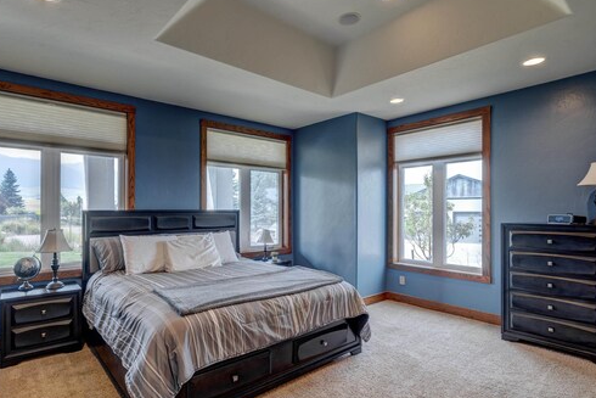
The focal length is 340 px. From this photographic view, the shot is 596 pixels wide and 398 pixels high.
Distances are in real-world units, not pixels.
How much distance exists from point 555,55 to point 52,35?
4.05 metres

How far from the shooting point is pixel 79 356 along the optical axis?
9.33 feet

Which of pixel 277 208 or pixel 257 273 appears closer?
pixel 257 273

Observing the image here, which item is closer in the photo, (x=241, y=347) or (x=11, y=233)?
(x=241, y=347)

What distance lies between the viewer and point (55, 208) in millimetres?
3371

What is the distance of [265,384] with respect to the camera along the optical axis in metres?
2.33

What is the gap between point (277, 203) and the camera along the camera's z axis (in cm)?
548

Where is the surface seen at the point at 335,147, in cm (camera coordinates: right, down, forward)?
(50, -71, 496)

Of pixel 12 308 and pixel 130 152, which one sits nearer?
pixel 12 308

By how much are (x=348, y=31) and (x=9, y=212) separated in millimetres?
3748

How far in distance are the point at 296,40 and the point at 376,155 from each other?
2048 millimetres

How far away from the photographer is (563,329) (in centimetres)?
316

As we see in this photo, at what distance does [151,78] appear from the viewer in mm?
3390

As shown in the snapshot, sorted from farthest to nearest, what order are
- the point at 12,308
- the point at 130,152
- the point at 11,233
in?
the point at 130,152 > the point at 11,233 > the point at 12,308

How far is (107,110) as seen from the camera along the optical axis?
3.71 metres

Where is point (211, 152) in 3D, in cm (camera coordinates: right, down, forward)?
(-118, -61, 460)

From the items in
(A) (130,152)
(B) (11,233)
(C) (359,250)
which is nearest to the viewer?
(B) (11,233)

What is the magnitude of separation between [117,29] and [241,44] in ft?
3.35

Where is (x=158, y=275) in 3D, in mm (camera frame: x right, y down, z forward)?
(-1296, 712, 3050)

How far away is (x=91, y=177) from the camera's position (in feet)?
12.0

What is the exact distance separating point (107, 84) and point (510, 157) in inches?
173

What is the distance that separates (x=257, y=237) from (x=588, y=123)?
3.82 meters

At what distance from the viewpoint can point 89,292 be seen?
2.93 meters
